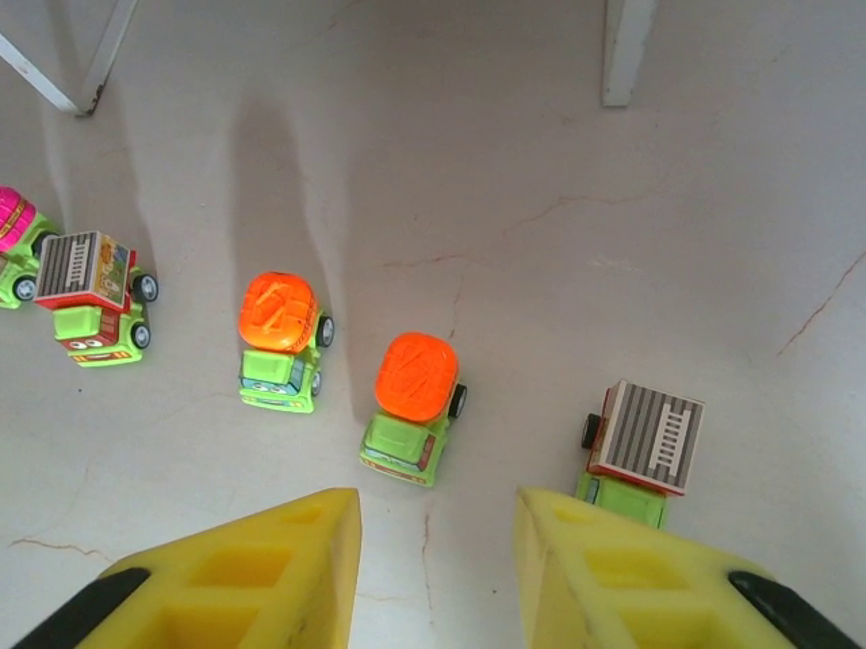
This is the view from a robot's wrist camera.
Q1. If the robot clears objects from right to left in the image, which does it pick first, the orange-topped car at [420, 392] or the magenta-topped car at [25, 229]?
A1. The orange-topped car.

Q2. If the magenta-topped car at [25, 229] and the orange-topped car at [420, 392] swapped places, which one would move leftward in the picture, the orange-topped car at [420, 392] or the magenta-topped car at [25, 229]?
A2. The orange-topped car.

